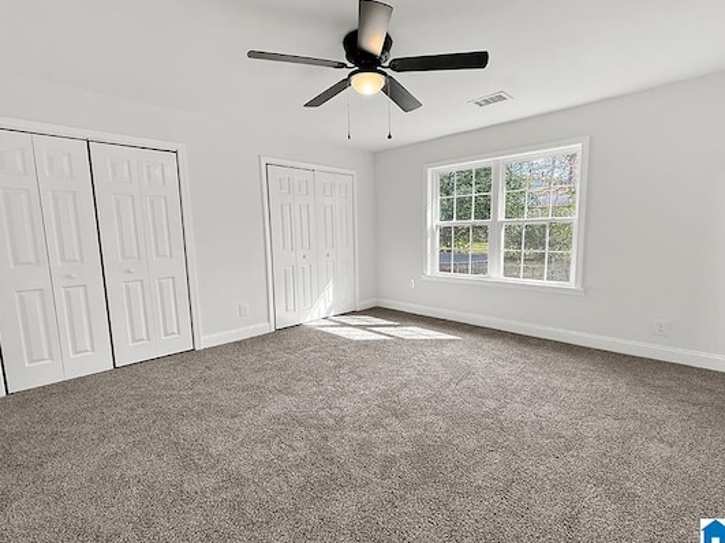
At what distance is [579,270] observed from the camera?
354 centimetres

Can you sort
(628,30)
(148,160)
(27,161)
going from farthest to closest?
(148,160)
(27,161)
(628,30)

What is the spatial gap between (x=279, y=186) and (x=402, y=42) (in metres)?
2.41

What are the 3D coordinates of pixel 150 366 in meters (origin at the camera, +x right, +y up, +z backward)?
(-1.96, -0.88, -3.29)

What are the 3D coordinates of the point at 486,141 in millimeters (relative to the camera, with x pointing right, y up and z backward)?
(1467, 1539, -4075)

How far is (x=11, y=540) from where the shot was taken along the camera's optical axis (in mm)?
1440

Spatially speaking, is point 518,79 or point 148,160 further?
point 148,160

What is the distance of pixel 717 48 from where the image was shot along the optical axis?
7.66 feet

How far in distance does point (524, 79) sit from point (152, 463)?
144 inches

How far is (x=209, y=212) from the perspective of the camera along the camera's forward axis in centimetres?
371

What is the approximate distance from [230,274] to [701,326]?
4.49m

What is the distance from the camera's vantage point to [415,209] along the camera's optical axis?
4874 mm

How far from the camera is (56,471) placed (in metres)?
1.86

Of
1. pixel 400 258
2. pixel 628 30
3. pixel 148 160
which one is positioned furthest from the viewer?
pixel 400 258

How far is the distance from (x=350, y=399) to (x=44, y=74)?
334 centimetres

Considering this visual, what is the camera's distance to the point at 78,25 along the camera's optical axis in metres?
2.02

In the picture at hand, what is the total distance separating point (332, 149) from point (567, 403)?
3928 mm

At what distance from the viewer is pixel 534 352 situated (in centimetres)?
340

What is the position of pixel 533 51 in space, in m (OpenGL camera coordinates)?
(1.17, 1.51, -2.35)

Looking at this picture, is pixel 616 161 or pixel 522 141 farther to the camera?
pixel 522 141

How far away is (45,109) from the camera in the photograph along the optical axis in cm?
279

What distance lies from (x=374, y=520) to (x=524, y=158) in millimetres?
3747

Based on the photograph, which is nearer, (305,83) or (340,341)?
(305,83)
